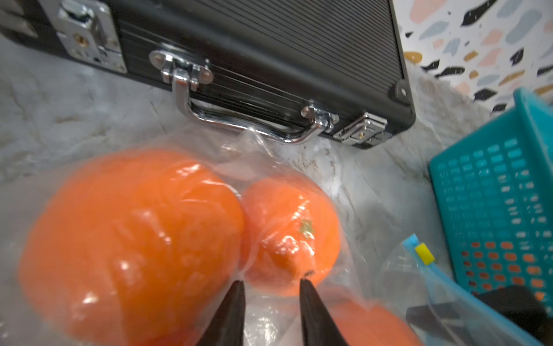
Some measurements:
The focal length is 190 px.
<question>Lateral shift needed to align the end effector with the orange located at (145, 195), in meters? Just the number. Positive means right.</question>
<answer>-0.056</answer>
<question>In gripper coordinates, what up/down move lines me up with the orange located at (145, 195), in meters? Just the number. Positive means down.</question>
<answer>-0.045</answer>
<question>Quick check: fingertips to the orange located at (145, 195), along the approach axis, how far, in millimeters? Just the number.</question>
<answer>10</answer>
